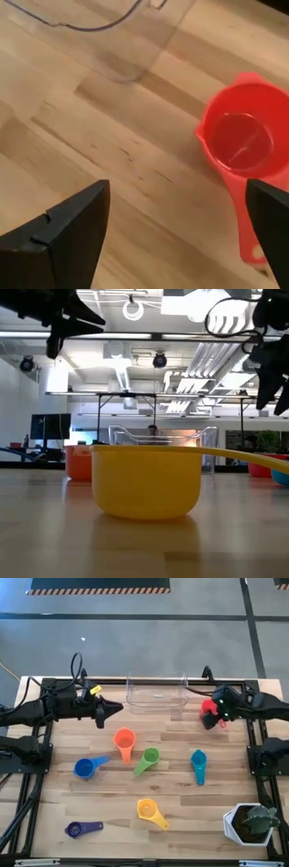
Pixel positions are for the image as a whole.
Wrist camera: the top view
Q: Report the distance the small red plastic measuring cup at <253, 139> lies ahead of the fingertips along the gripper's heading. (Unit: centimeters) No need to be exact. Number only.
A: 14
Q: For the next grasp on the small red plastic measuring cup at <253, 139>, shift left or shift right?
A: right
